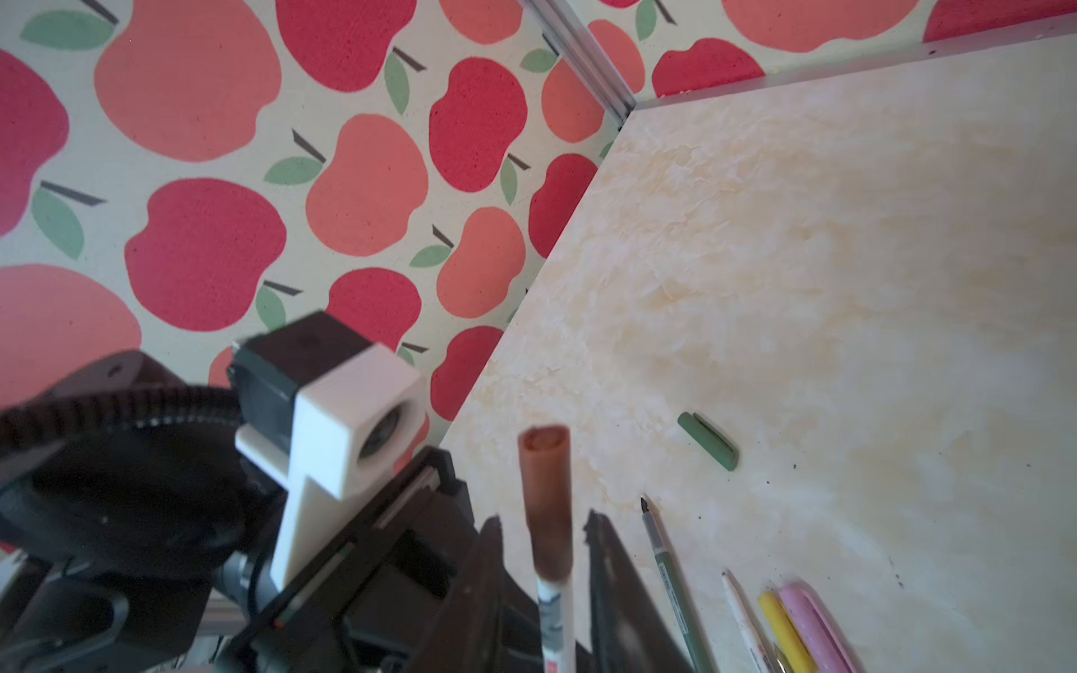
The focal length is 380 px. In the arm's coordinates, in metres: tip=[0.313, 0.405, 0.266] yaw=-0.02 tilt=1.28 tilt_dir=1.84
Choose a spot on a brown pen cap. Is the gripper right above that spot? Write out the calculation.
Brown pen cap: pixel (544, 442)
Going straight down, the gripper lands at: (540, 534)
Gap right in the image: about 0.017 m
Gap up in the image: about 0.012 m
Image right, in the arm's axes = (cos(yaw), sin(yaw)) = (cos(-0.02), sin(-0.02)) = (1.000, -0.020)
Image up, in the arm's axes = (-sin(yaw), cos(yaw)) = (0.020, 1.000)
Move = gap right * image right + gap up * image up = 0.017 * (1.000, -0.020) + 0.012 * (0.020, 1.000) = (0.017, 0.012) m
Goal = tip + move = (0.313, 0.405) + (0.017, 0.012) = (0.330, 0.417) m
Length of the move = sqrt(0.017^2 + 0.012^2) = 0.021 m
Lined up (within 0.02 m)? 0.021 >= 0.02, so no
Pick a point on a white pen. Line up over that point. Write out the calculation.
White pen: pixel (749, 634)
Going straight down, the gripper lands at: (540, 534)
Gap right in the image: about -0.048 m (as if seen from straight overhead; perspective puts the point's pixel right of the landing spot)
Gap up in the image: about -0.014 m
Image right, in the arm's axes = (cos(yaw), sin(yaw)) = (cos(-0.02), sin(-0.02)) = (1.000, -0.020)
Image up, in the arm's axes = (-sin(yaw), cos(yaw)) = (0.020, 1.000)
Move = gap right * image right + gap up * image up = -0.048 * (1.000, -0.020) + (-0.014) * (0.020, 1.000) = (-0.048, -0.013) m
Goal = tip + move = (0.313, 0.405) + (-0.048, -0.013) = (0.265, 0.392) m
Length of the move = sqrt((-0.048)^2 + (-0.013)^2) = 0.050 m
Lined up before the move (within 0.02 m)? 0.050 >= 0.02, so no
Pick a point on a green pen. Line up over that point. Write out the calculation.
Green pen: pixel (675, 587)
Going straight down, the gripper lands at: (540, 534)
Gap right in the image: about -0.094 m (as if seen from straight overhead; perspective puts the point's pixel right of the landing spot)
Gap up in the image: about 0.014 m (as if seen from straight overhead; perspective puts the point's pixel below the landing spot)
Image right, in the arm's axes = (cos(yaw), sin(yaw)) = (cos(-0.02), sin(-0.02)) = (1.000, -0.020)
Image up, in the arm's axes = (-sin(yaw), cos(yaw)) = (0.020, 1.000)
Move = gap right * image right + gap up * image up = -0.094 * (1.000, -0.020) + 0.014 * (0.020, 1.000) = (-0.094, 0.016) m
Goal = tip + move = (0.313, 0.405) + (-0.094, 0.016) = (0.219, 0.421) m
Length of the move = sqrt((-0.094)^2 + 0.016^2) = 0.095 m
Lined up before the move (within 0.02 m)? 0.095 >= 0.02, so no
